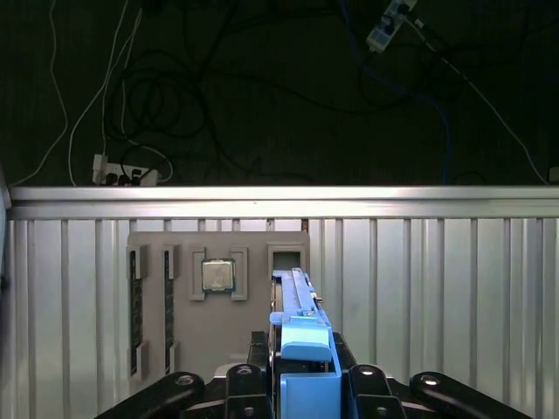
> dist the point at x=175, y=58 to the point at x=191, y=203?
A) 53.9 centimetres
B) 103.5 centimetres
B
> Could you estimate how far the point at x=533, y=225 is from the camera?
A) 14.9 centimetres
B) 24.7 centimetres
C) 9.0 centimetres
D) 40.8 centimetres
D
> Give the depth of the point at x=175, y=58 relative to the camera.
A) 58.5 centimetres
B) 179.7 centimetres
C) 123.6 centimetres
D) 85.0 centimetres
C
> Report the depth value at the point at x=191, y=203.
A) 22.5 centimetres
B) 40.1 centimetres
B
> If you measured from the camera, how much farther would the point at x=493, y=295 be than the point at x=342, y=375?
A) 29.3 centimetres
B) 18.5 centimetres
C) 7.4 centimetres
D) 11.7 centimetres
A
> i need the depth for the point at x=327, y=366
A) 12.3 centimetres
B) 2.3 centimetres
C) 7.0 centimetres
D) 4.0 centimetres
A
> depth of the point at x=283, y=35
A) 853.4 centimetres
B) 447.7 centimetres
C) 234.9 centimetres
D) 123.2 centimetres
D
